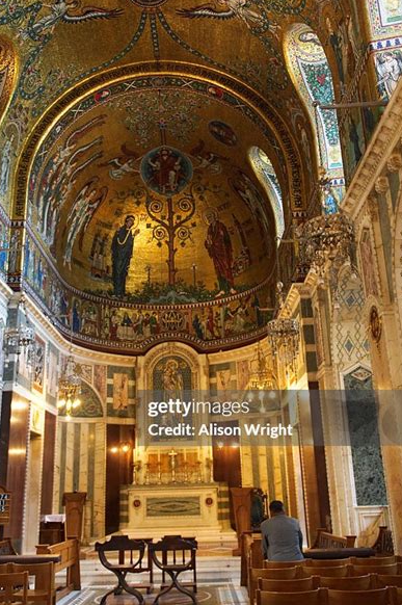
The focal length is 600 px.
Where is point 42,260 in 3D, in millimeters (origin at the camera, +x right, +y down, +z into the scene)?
(-4914, -1301, 18357)

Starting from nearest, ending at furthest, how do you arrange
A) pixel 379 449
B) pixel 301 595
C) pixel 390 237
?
pixel 301 595 → pixel 390 237 → pixel 379 449

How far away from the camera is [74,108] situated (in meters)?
16.9

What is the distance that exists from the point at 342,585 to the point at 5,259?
42.3 ft

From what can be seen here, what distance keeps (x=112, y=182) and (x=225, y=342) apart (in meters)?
7.31

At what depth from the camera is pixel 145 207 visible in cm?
2340

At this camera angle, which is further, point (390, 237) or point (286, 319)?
point (286, 319)

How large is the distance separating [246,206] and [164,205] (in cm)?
338

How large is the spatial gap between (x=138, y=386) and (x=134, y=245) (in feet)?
18.5

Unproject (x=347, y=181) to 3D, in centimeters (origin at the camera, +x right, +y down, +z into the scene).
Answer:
(281, -233, 1151)

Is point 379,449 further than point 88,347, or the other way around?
point 88,347

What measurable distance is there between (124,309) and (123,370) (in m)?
2.41

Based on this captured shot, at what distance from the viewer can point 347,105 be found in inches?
361

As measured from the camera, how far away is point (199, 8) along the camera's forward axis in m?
14.9

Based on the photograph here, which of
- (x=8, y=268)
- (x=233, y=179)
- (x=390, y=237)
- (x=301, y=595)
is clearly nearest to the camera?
(x=301, y=595)

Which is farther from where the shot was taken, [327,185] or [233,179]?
[233,179]

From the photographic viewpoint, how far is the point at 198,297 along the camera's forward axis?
927 inches

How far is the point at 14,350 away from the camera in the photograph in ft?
49.0

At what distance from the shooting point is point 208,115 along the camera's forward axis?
62.0 feet

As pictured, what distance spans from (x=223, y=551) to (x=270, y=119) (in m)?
11.8

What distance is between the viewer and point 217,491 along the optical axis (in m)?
20.3

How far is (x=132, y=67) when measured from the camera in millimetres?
16919

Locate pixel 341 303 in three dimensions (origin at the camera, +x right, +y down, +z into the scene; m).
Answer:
(3.06, 0.01, 13.10)
